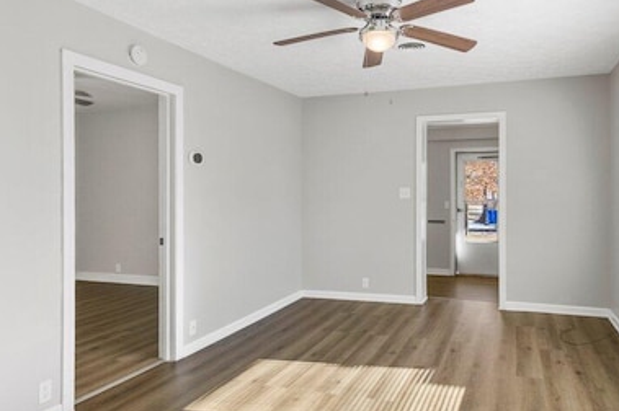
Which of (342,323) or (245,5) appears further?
(342,323)

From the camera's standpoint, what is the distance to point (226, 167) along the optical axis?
439 cm

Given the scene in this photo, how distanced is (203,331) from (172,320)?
396mm

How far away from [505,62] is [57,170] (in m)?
3.66

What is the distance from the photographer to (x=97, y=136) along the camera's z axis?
292 inches

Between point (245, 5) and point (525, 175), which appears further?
point (525, 175)

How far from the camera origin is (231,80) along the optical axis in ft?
14.6

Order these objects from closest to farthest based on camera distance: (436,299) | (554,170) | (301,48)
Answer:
1. (301,48)
2. (554,170)
3. (436,299)

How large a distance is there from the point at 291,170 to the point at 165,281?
2.25 meters

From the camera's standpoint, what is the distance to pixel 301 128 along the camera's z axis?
5785 mm

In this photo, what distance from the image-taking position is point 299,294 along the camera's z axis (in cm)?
577

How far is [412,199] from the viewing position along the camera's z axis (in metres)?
5.24

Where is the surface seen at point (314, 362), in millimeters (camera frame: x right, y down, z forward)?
(65, 1258, 3621)

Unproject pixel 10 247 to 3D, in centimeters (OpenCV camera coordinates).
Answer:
(-156, 22, 267)

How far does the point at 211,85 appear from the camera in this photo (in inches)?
165

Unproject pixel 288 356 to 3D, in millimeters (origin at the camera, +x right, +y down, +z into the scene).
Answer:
(-146, 1249, 3786)

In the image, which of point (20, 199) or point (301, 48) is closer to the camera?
point (20, 199)

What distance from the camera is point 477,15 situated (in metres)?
2.89

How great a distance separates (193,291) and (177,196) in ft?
2.70

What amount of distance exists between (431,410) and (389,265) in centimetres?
274

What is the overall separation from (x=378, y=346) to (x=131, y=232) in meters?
4.65

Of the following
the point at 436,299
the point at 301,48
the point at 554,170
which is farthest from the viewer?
the point at 436,299

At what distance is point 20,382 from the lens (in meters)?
2.73
